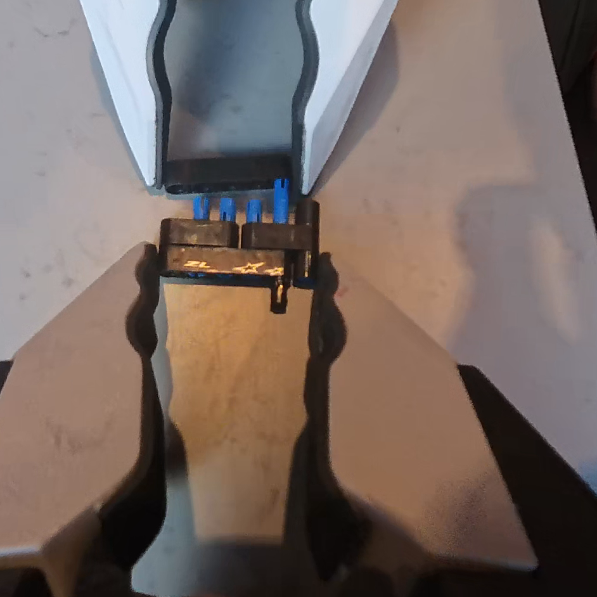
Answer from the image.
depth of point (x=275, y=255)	14.8 cm
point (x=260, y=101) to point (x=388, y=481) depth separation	9.4 cm
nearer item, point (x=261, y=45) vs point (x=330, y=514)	point (x=330, y=514)
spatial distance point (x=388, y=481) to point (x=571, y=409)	10.6 cm
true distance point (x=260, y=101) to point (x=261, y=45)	2.1 cm
